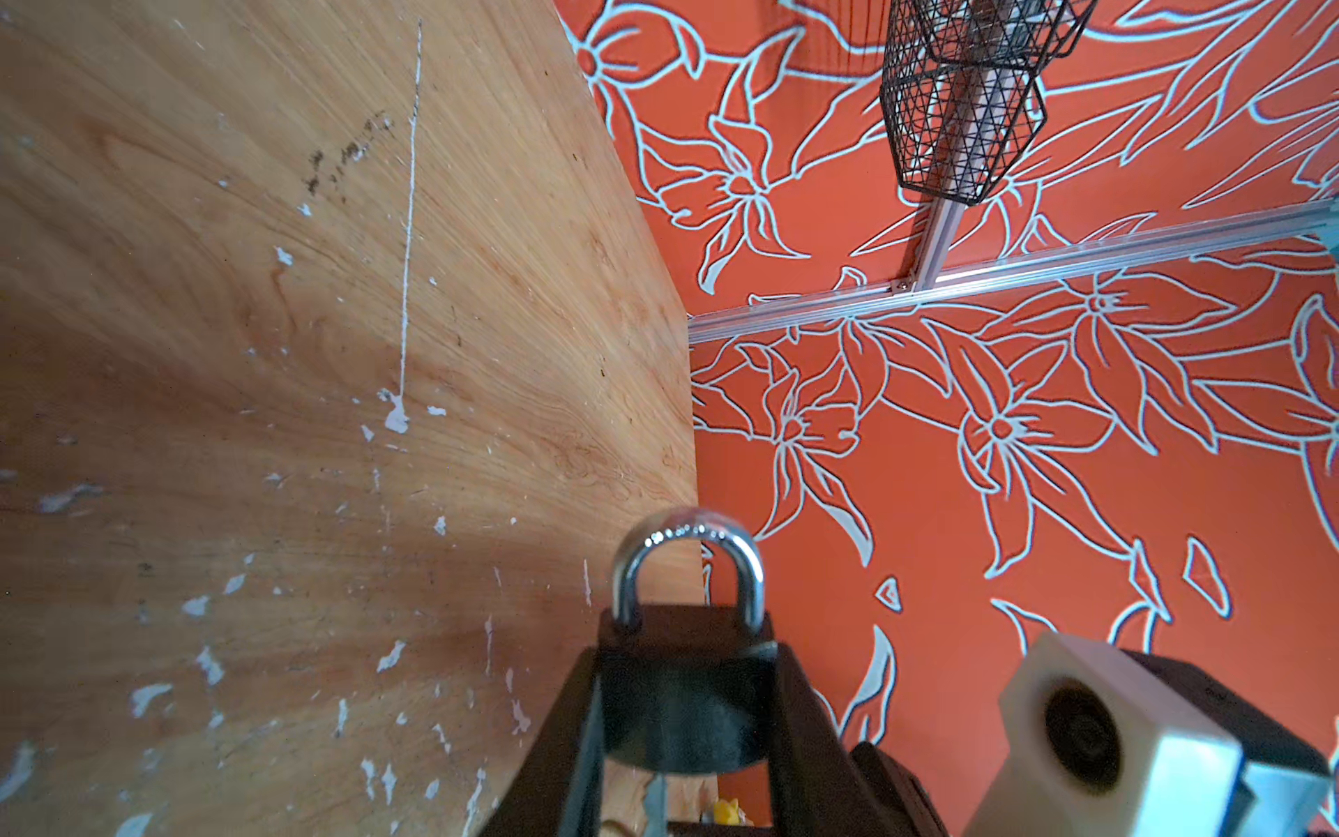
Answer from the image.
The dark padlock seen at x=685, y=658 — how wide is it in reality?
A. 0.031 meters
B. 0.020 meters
A
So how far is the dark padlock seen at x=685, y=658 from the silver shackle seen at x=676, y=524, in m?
0.022 meters.
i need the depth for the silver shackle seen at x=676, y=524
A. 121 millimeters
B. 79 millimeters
B
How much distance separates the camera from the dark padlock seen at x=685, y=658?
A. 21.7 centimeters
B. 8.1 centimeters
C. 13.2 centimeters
B
